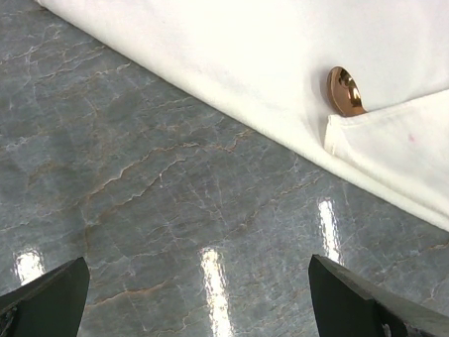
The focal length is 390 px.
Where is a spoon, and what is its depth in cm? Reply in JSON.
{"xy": [342, 90], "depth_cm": 35.4}
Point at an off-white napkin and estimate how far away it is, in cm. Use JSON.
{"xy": [252, 46], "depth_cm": 35.6}
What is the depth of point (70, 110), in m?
0.310
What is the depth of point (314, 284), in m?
0.145
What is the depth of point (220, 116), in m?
0.345
